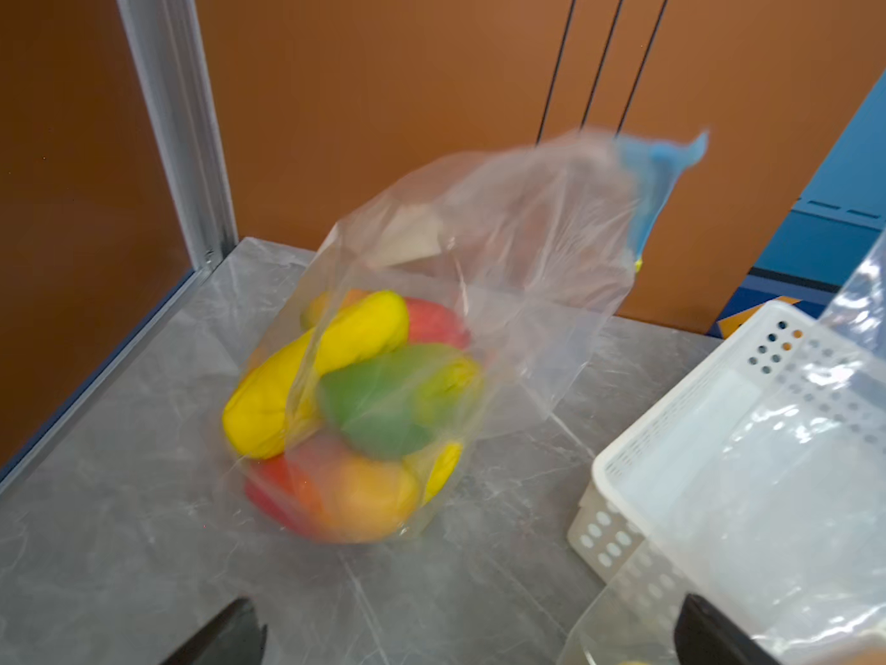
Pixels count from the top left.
**How far away from the fingertips is the bag near (426,344)?**
around 166 mm

